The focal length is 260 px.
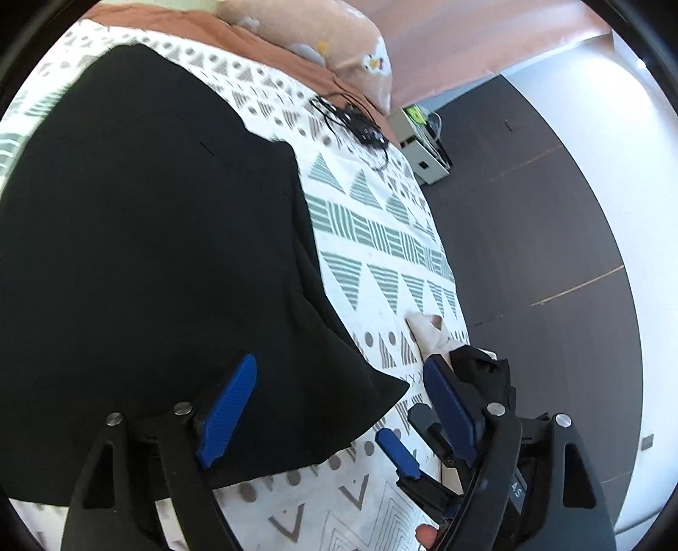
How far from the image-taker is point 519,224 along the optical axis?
106.5cm

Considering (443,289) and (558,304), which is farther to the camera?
(558,304)

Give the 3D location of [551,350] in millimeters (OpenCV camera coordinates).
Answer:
(1029, 298, 903)

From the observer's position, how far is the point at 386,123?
2.220 ft

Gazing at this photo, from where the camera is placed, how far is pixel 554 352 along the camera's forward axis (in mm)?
891

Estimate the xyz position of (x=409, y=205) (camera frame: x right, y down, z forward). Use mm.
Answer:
(160, -180, 534)

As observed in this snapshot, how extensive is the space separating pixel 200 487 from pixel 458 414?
8.1 cm

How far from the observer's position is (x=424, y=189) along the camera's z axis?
145.8 cm

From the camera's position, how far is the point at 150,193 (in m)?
0.150

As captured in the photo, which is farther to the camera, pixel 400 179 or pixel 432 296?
pixel 400 179

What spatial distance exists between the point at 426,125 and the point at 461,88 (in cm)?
51.0

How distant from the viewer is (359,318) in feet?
1.000

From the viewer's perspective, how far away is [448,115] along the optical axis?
4.363ft

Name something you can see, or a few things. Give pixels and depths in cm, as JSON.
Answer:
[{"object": "patterned bedspread", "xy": [381, 237], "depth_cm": 40.6}]

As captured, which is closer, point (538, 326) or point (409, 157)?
point (538, 326)

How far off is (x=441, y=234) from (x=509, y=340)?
701mm

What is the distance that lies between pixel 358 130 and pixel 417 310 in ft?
1.243

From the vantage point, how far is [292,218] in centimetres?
26.0
